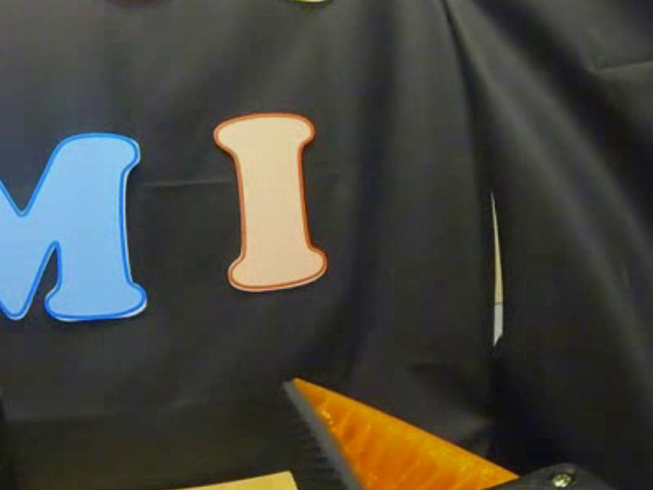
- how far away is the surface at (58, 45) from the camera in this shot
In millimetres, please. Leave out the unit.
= 642
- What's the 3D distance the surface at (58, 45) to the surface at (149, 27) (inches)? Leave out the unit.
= 5.8
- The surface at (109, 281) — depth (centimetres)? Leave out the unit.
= 70.0
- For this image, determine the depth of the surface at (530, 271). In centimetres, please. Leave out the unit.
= 78.9
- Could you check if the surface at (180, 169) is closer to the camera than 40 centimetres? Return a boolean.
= False
